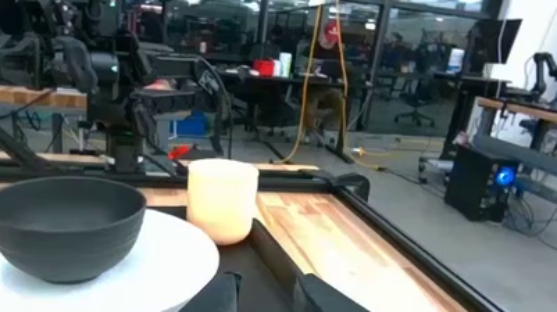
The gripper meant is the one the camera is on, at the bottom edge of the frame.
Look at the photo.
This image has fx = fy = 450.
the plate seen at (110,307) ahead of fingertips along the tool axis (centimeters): 25.0
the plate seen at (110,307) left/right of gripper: left
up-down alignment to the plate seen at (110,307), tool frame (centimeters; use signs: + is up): -15.2
